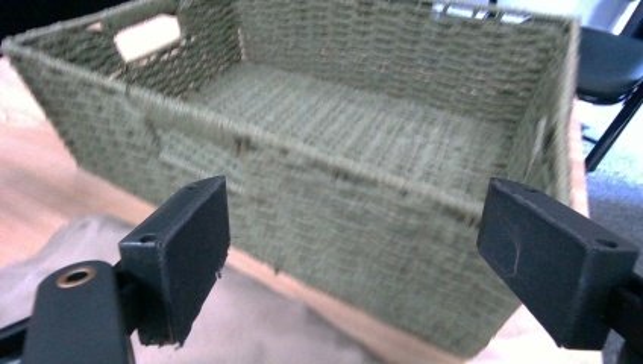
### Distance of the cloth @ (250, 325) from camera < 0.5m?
yep

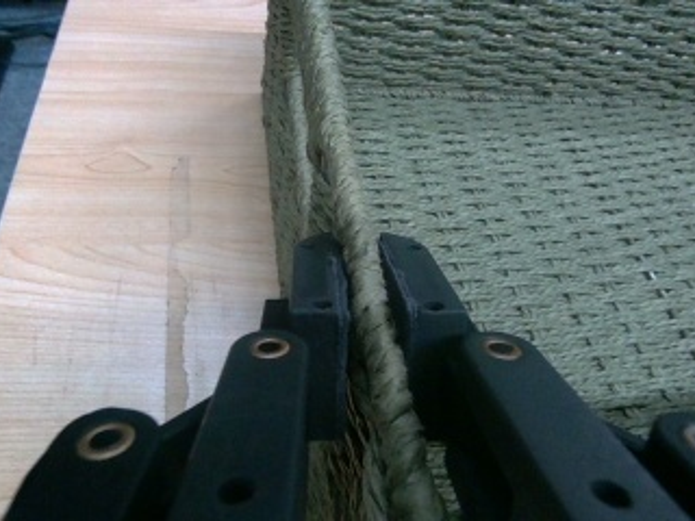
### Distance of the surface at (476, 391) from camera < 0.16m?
yep

